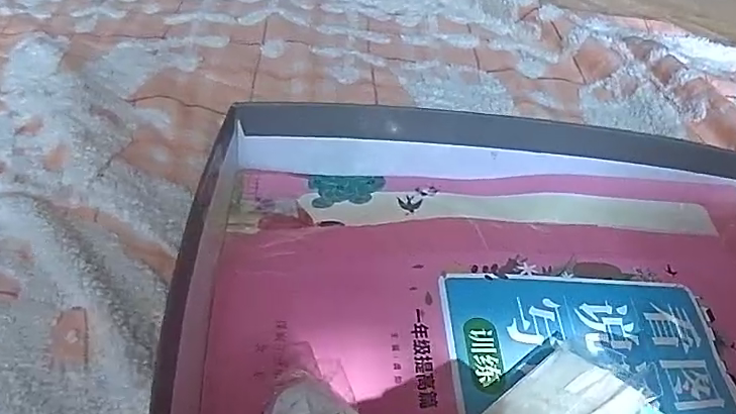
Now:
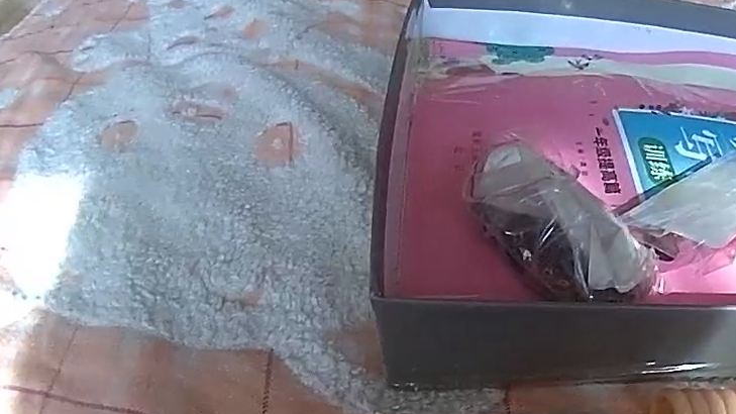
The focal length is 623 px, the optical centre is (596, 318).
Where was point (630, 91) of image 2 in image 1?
[463, 243]
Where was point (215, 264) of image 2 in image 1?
out of view
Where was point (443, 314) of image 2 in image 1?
out of view
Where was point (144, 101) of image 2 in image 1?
out of view
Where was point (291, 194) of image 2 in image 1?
out of view
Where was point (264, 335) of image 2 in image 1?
out of view
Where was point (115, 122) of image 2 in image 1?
out of view
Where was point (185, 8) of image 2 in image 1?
out of view
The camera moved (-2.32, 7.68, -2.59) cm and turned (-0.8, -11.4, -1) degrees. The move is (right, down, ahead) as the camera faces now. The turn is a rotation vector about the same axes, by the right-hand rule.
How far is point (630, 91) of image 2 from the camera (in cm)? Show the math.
In image 1: (463, 243)
Lens distortion: too large to triangulate
Estimated depth ≈ 30.7 cm
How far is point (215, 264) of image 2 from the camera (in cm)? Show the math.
In image 1: out of view, so can't triangulate
Estimated depth ≈ 19.0 cm
